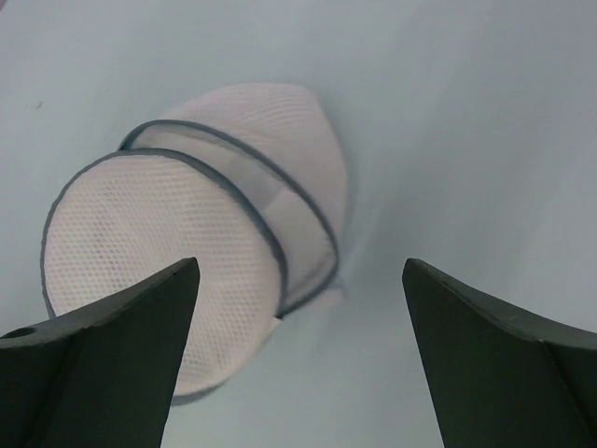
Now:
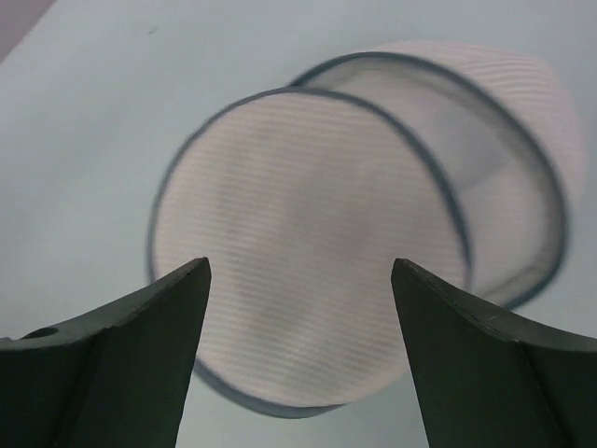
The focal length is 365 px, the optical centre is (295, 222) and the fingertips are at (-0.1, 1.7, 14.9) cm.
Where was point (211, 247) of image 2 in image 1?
[96, 283]
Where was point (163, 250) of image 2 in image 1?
[56, 294]
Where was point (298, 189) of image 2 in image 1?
[150, 228]
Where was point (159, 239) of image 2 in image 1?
[50, 286]
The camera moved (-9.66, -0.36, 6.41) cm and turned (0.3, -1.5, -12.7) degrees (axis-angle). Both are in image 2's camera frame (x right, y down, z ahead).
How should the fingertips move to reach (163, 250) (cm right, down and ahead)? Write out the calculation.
Same point in image 1: (56, 294)
Lens distortion: small
Corrected for the turn = (56, 294) rotated by (-0.3, 1.5, 12.7) degrees = (59, 242)
Shift in x = 59 - 163 = -104 px
Pixels from centre = 59 - 295 = -236 px
Depth = (focal length * move right - pixels from centre * move ahead) / shift = (365 * (-9.66) - (-236) * 6.41) / (-104) = (-3525.9 - (-1512.76)) / (-104) = -2013.14 / (-104) = 19.4 cm
Right of the camera = (x - centre x) * depth / focal length = (163 - 295) * 19.4 / 365 = -7.0 cm
Down from the camera = (y - centre y) * depth / focal length = (250 - 222) * 19.4 / 365 = 1.5 cm
Offset = (right, down, depth) - fingertips = (-7.0, 1.5, 19.4) - (-0.1, 1.7, 14.9) = (-6.9, -0.2, 4.5) cm
Between the fingers? no
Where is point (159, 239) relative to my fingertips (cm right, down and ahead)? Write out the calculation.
Same point in image 1: (50, 286)
Lens distortion: small
Corrected for the turn = (50, 286) rotated by (-0.3, 1.5, 12.7) degrees = (55, 233)
Shift in x = 55 - 159 = -104 px
Pixels from centre = 55 - 295 = -240 px
Depth = (focal length * move right - pixels from centre * move ahead) / shift = (365 * (-9.66) - (-240) * 6.41) / (-104) = (-3525.9 - (-1538.4)) / (-104) = -1987.5 / (-104) = 19.1 cm
Right of the camera = (x - centre x) * depth / focal length = (159 - 295) * 19.1 / 365 = -7.1 cm
Down from the camera = (y - centre y) * depth / focal length = (239 - 222) * 19.1 / 365 = 0.9 cm
Offset = (right, down, depth) - fingertips = (-7.1, 0.9, 19.1) - (-0.1, 1.7, 14.9) = (-7.0, -0.8, 4.2) cm
Between the fingers? no
